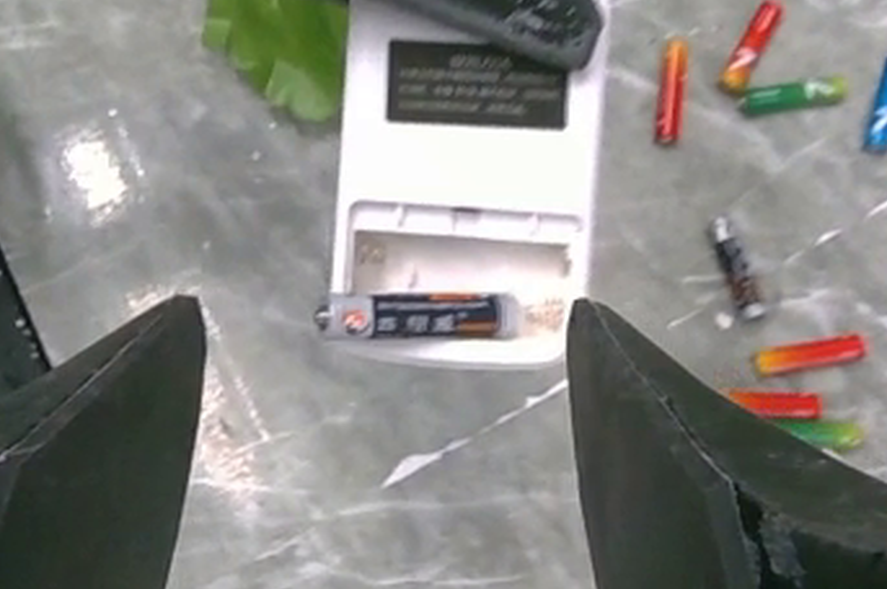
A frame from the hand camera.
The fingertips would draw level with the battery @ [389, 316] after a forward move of 3.2 cm.
